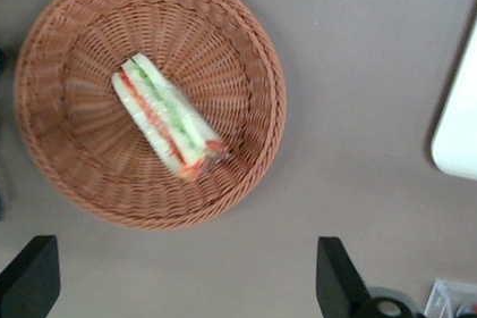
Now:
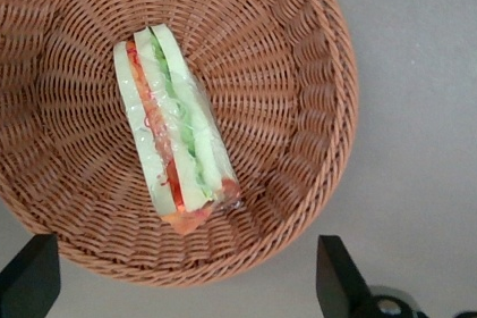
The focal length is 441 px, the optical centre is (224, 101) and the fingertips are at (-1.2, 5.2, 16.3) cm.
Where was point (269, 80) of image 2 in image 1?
[221, 66]
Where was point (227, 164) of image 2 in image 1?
[208, 130]
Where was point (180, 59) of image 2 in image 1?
[157, 73]
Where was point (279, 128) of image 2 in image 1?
[239, 96]
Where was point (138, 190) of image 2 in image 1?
[158, 167]
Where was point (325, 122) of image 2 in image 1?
[265, 83]
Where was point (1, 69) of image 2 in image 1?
[41, 116]
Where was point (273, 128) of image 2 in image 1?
[235, 98]
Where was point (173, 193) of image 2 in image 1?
[178, 158]
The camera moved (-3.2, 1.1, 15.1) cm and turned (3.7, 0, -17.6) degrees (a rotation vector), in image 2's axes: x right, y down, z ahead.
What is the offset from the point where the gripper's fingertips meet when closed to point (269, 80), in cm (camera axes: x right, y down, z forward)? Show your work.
In image 1: (221, 66)
Lens distortion: small
With the camera's turn undone = (221, 66) rotated by (-3.7, 0, 17.6) degrees = (227, 95)
Shift in x = 227 − 269 = -42 px
Pixels from centre = 227 − 224 = 3 px
Depth = (focal length × move right − pixels from centre × move ahead) / shift = (441 × (-3.2) − 3 × 15.1) / (-42) = (-1411.2 − 45.3) / (-42) = -1456.5 / (-42) = 34.7 cm
Right of the camera = (x − centre x) × depth / focal length = (269 − 224) × 34.7 / 441 = 3.5 cm
Down from the camera = (y − centre y) × depth / focal length = (80 − 101) × 34.7 / 441 = -1.7 cm
Offset = (right, down, depth) − fingertips = (3.5, -1.7, 34.7) − (-1.2, 5.2, 16.3) = (4.7, -6.9, 18.4) cm
Between the fingers? no
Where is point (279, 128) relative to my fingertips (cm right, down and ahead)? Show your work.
In image 1: (239, 96)
Lens distortion: small
With the camera's turn undone = (239, 96) rotated by (-3.7, 0, 17.6) degrees = (235, 129)
Shift in x = 235 − 279 = -44 px
Pixels from centre = 235 − 224 = 11 px
Depth = (focal length × move right − pixels from centre × move ahead) / shift = (441 × (-3.2) − 11 × 15.1) / (-44) = (-1411.2 − 166.1) / (-44) = -1577.3 / (-44) = 35.8 cm
Right of the camera = (x − centre x) × depth / focal length = (279 − 224) × 35.8 / 441 = 4.5 cm
Down from the camera = (y − centre y) × depth / focal length = (128 − 101) × 35.8 / 441 = 2.2 cm
Offset = (right, down, depth) − fingertips = (4.5, 2.2, 35.8) − (-1.2, 5.2, 16.3) = (5.7, -3.0, 19.5) cm
Between the fingers? no
